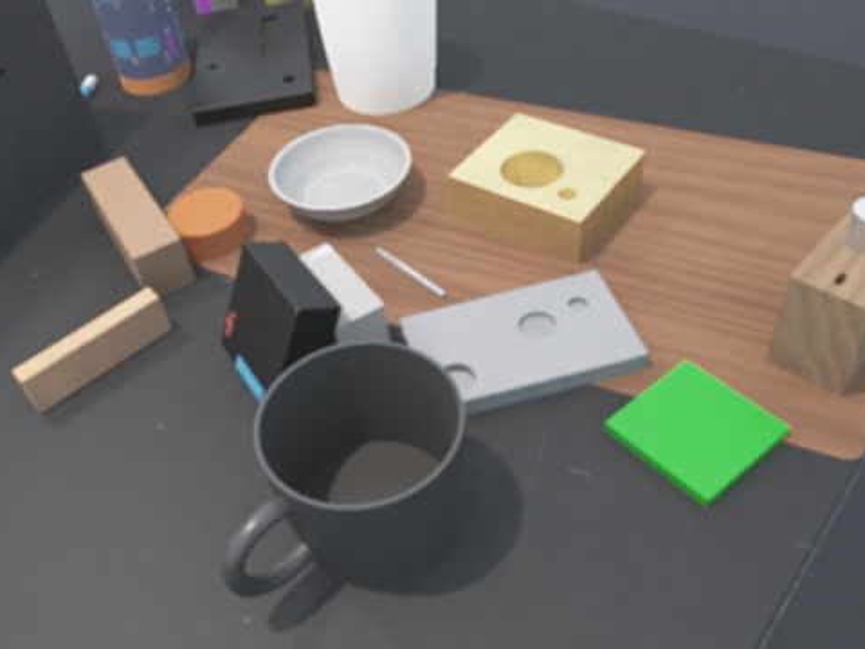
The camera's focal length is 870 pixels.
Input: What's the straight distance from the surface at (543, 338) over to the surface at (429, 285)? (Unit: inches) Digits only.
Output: 3.4
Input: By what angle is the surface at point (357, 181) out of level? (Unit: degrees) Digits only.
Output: 2
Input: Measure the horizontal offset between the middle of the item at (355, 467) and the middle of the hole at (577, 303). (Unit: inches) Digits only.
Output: 6.8
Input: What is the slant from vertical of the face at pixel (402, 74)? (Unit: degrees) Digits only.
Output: 5
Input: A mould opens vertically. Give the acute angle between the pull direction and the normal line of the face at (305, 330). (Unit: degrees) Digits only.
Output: 90
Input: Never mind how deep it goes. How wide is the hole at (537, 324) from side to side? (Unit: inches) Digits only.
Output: 0.9
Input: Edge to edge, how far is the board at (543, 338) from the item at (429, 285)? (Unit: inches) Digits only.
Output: 0.8
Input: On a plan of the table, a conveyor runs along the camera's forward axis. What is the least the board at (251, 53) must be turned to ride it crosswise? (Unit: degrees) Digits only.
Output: 81
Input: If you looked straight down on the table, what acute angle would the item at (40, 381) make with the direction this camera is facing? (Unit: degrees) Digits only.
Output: 50
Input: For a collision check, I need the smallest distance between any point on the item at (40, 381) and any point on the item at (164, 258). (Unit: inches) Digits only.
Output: 0.8
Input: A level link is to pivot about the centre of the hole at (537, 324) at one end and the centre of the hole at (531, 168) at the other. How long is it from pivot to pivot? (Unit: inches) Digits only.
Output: 4.9
